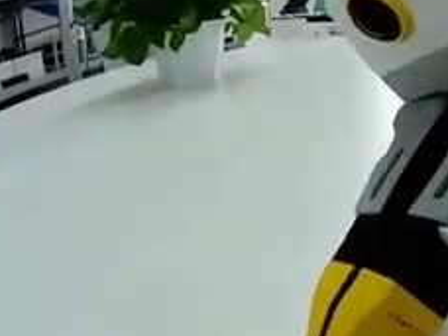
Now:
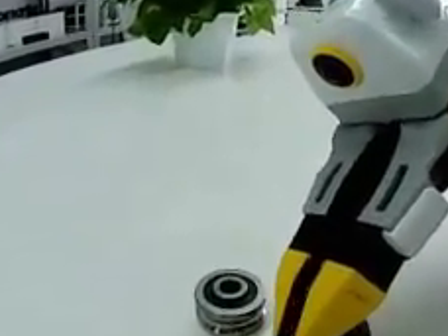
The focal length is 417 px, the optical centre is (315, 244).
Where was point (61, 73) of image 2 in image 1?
[39, 110]
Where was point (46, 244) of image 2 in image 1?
out of view
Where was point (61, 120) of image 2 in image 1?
[32, 164]
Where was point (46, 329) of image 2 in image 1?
out of view
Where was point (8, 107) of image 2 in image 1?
out of view
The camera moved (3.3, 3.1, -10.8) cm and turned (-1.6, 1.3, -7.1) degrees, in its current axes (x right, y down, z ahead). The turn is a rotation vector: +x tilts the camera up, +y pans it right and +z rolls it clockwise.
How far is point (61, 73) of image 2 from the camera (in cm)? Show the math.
Same point in image 1: (39, 110)
Lens distortion: too large to triangulate
Estimated depth ≈ 83.5 cm
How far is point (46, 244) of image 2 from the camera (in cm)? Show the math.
Same point in image 1: out of view, so can't triangulate
Estimated depth ≈ 28.4 cm
